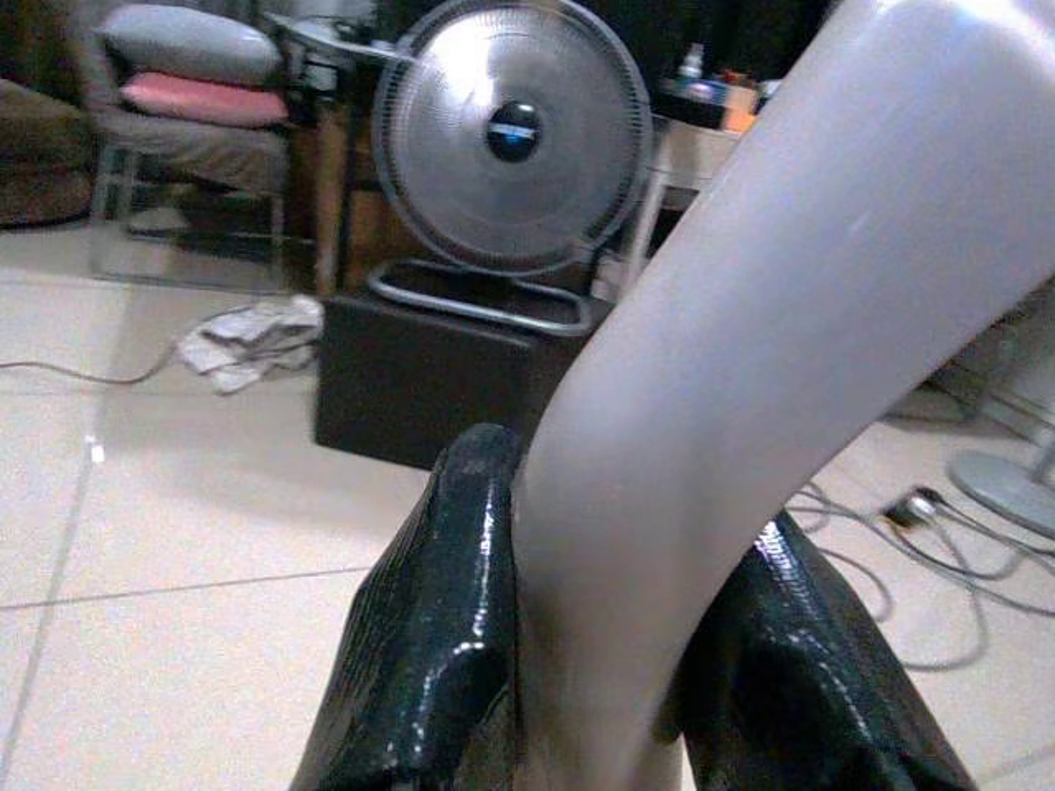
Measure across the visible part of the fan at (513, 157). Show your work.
True span ≈ 41.1 cm
Endpoints: (375, 129), (640, 183)
Apparent span = √((640 - 375)² + (183 - 129)²) = 270 px
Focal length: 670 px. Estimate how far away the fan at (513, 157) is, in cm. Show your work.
Distance from the camera = focal length · true span / apparent span = 670 · 41.1 / 270 = 102.0 cm
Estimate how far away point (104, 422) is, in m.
1.080
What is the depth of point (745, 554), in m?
0.061
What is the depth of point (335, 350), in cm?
106.8
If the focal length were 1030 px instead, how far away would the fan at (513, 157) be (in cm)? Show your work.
Distance from the camera = focal length · true span / apparent span = 1030 · 41.1 / 270 = 156.8 cm
